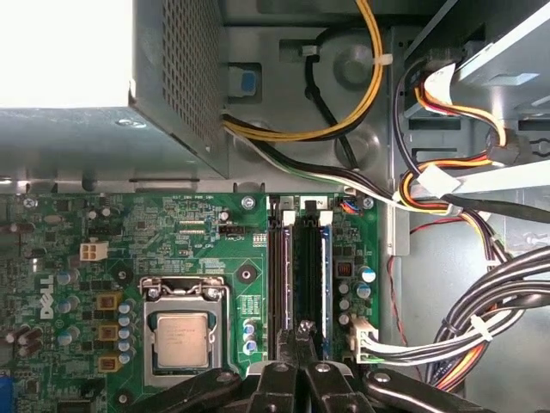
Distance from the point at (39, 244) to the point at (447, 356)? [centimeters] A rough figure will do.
23 centimeters

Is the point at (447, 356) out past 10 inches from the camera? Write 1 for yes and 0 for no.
0

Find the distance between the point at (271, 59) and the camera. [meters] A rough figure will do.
0.22 meters

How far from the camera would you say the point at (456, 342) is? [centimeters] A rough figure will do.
15 centimeters

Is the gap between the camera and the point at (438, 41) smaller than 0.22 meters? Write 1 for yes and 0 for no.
1

